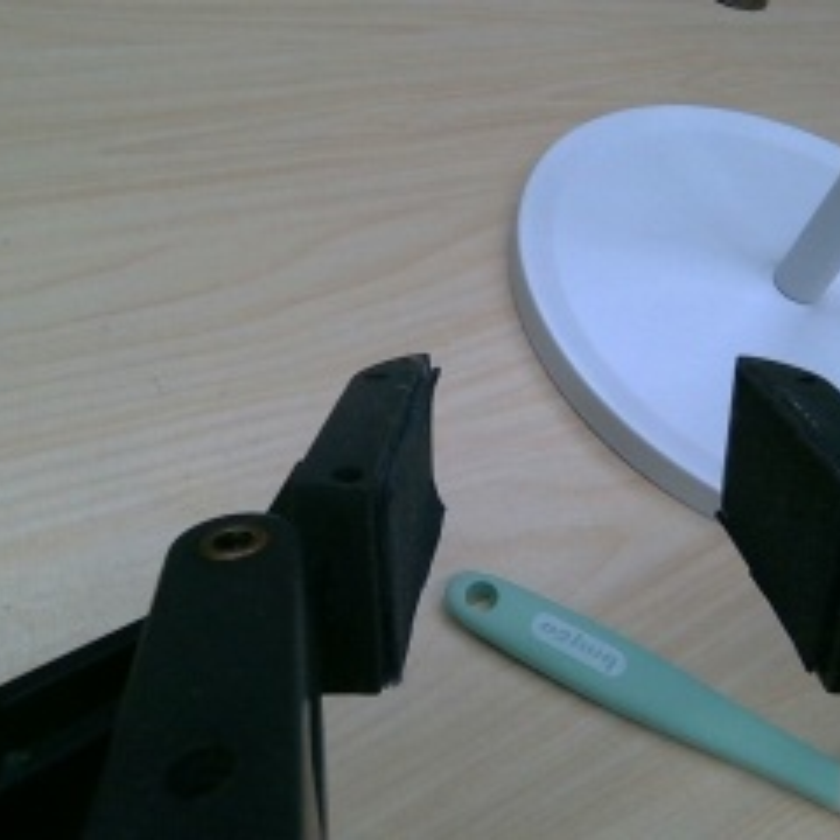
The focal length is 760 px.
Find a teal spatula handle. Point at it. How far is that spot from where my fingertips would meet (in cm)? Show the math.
Where the fingertips would meet: at (596, 470), depth ≈ 11.4 cm
Teal spatula handle: at (565, 645), depth ≈ 18.2 cm
Ahead = object depth - fingertip depth = 18.2 - 11.4 = 6.8 cm
Right of the fingertips ≈ -0.2 cm
Down from the fingertips ≈ 4.7 cm
Straight-line distance = √(ahead² + right² + down²) = √(6.8² + (-0.2)² + 4.7²) = 8.3 cm
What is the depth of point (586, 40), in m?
0.365
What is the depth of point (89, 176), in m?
0.241
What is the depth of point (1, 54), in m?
0.263
